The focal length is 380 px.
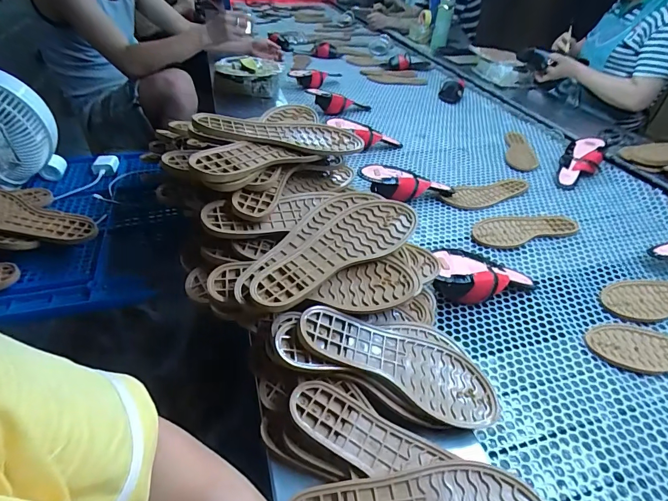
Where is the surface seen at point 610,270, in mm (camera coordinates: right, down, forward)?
(530, 38, 734)

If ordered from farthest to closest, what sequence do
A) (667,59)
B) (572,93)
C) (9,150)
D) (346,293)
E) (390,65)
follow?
(390,65) > (572,93) > (667,59) > (9,150) > (346,293)

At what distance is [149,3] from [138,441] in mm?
1445

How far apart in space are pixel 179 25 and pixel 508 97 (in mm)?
1195

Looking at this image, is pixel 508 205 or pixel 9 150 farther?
pixel 508 205

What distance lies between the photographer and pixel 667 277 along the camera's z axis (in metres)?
0.706

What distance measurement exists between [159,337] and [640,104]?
155.5 cm

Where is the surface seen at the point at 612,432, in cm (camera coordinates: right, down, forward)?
(35.1, 22.9, 48.3)

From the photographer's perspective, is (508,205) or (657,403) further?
(508,205)

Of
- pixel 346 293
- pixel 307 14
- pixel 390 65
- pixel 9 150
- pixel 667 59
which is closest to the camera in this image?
pixel 346 293

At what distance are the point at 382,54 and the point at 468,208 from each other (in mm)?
1235

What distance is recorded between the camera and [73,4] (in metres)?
1.077

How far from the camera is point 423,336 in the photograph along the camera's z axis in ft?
1.606

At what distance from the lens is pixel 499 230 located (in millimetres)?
792

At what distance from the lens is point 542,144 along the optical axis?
112.8 centimetres

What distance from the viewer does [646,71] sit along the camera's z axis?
1175 millimetres

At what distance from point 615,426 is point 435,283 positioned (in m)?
0.293

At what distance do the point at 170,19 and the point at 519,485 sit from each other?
5.134 ft

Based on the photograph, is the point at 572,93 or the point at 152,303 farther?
the point at 572,93

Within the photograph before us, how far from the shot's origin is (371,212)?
0.535 meters

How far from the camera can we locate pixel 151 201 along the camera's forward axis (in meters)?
0.732

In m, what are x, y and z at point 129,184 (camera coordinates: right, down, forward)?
(-0.436, -0.142, 0.817)

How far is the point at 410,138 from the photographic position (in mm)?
1135
